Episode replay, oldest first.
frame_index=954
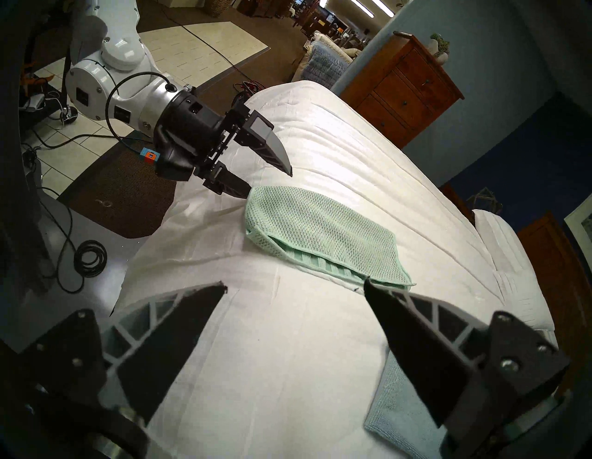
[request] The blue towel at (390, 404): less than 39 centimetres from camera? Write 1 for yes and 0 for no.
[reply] 1
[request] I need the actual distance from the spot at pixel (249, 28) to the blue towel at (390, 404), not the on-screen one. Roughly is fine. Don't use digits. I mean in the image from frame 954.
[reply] five hundred fifty-two centimetres
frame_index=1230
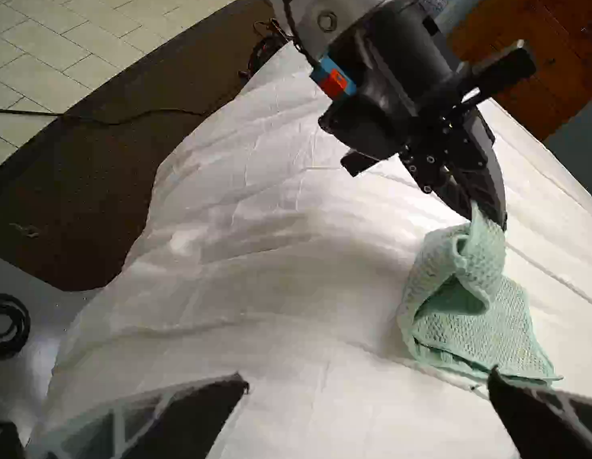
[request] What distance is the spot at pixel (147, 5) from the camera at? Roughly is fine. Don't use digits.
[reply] one hundred eighty-six centimetres
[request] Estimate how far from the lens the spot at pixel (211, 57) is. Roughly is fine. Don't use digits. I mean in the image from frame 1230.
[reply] one hundred eighty-nine centimetres
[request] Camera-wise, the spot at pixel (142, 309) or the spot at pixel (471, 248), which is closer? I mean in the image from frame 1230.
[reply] the spot at pixel (471, 248)
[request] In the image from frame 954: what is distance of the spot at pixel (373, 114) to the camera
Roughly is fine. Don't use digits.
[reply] one hundred sixty-seven centimetres
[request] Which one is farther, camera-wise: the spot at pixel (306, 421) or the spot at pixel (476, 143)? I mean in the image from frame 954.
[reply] the spot at pixel (476, 143)
